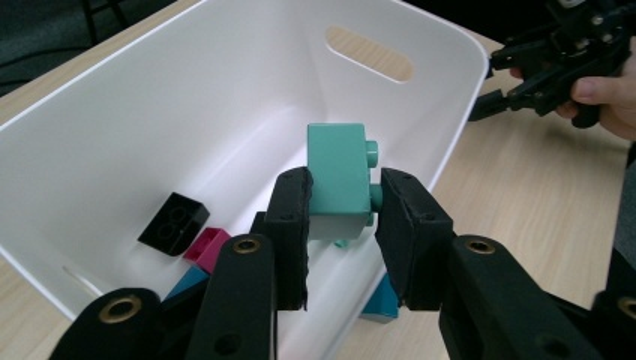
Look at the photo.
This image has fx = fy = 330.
<question>How far apart are the teal brick @ (339, 176) and the magenta brick @ (209, 248) in real space, point to point?</question>
<answer>7 inches</answer>
<question>What distance is there between the bin @ (135, 96) and the black brick @ (174, 222)?</question>
<answer>4 inches</answer>
<question>which one closer to camera, the magenta brick @ (209, 248) or the teal brick @ (339, 176)?</question>
<answer>the teal brick</answer>
